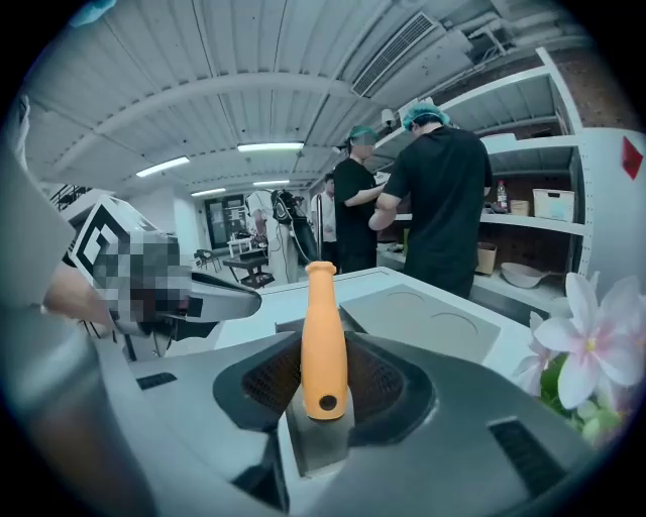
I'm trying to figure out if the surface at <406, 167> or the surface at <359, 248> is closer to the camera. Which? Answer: the surface at <406, 167>
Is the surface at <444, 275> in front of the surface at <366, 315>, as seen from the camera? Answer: no
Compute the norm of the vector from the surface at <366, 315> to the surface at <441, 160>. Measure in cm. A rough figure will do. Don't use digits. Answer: sixty-six centimetres
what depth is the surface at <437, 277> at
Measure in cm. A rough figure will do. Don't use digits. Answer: fifty-five centimetres
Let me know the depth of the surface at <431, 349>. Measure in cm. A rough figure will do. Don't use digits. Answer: sixteen centimetres
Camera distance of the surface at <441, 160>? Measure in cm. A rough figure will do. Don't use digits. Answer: forty-six centimetres
